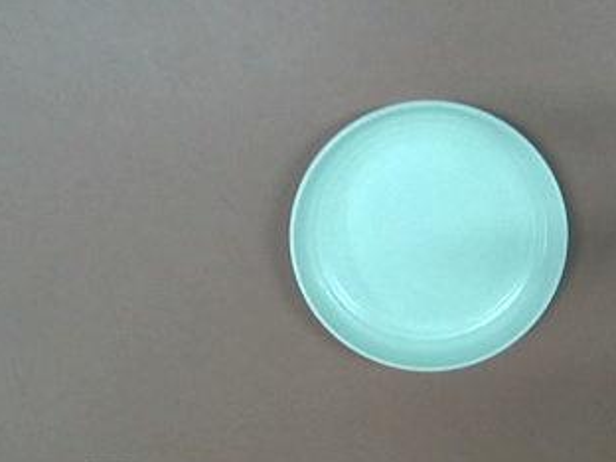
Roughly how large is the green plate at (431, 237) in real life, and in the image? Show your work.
Actual size ≈ 20.1 cm
Opposite edges: (289, 236), (569, 236)
Size in the image = 569 - 289 = 280 px
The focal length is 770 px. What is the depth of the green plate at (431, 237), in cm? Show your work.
Depth = focal length * actual size / size in the image = 770 * 20.1 / 280 = 55.3 cm
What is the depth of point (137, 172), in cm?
56.0
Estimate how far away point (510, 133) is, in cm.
53.4
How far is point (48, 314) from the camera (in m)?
0.58
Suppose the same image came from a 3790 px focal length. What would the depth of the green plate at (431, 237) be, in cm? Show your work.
Depth = focal length * actual size / size in the image = 3790 * 20.1 / 280 = 272.1 cm
